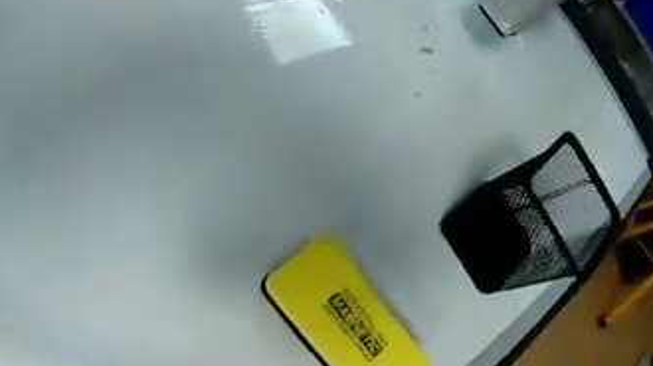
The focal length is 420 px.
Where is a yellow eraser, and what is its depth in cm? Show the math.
Location: (335, 311)
Endpoints: (314, 353), (383, 299)
Apparent span = sqrt((383 - 314)^2 + (353 - 299)^2) = 88 px
True span ≈ 5.2 cm
Distance from the camera = focal length * true span / apparent span = 420 * 5.2 / 88 = 24.8 cm
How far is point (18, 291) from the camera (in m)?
0.197
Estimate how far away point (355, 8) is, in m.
0.348
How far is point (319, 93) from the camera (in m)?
0.306
